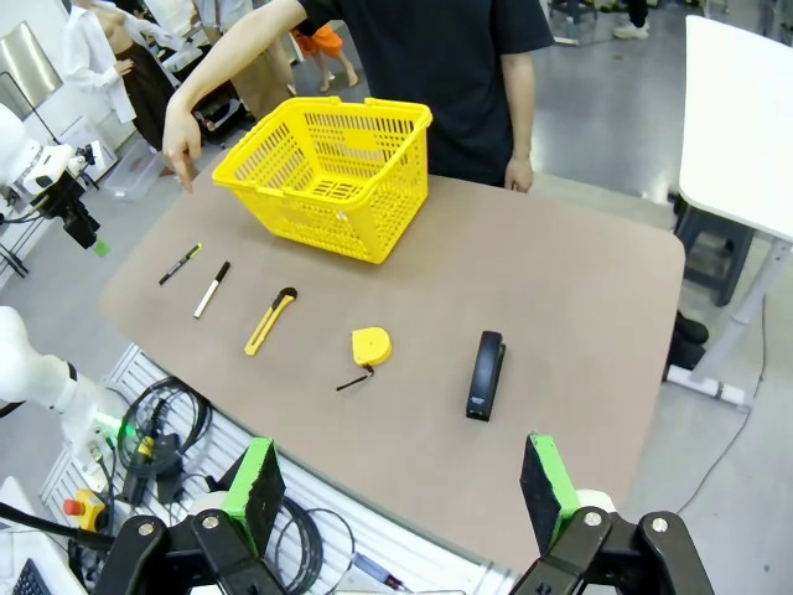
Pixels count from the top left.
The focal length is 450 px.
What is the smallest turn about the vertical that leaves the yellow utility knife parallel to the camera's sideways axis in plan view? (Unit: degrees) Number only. 59
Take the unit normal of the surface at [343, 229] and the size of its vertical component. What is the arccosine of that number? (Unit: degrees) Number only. 81
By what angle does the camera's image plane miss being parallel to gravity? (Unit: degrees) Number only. 53
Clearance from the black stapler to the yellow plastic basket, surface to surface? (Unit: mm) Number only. 225
